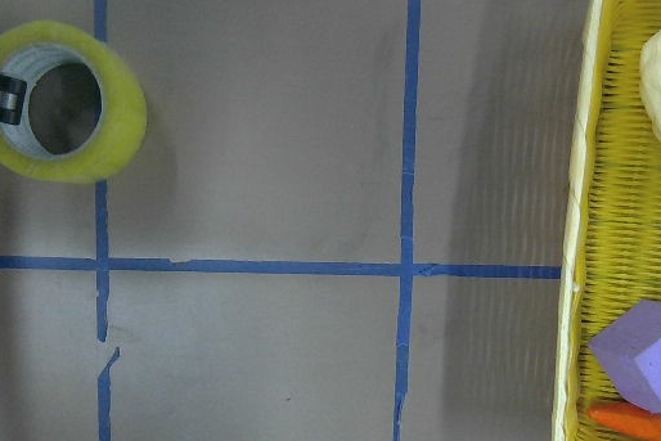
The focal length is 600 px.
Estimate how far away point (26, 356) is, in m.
0.490
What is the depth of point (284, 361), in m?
0.488
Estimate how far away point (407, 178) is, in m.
0.471
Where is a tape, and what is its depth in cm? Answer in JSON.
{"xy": [34, 48], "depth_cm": 42.0}
